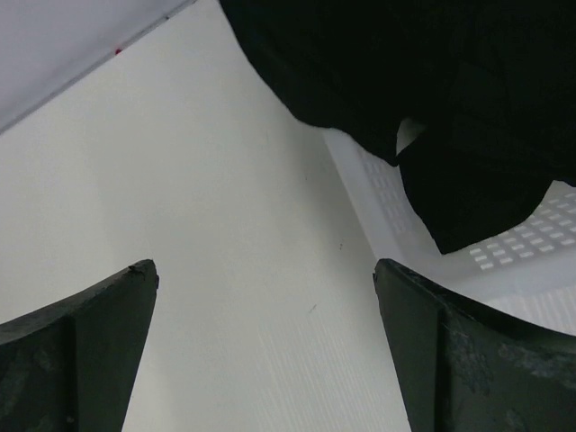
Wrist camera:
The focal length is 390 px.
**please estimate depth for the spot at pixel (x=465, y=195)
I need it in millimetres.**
271

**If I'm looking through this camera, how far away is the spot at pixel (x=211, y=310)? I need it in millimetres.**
380

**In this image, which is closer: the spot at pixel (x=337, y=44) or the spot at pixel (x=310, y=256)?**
spot at pixel (x=337, y=44)

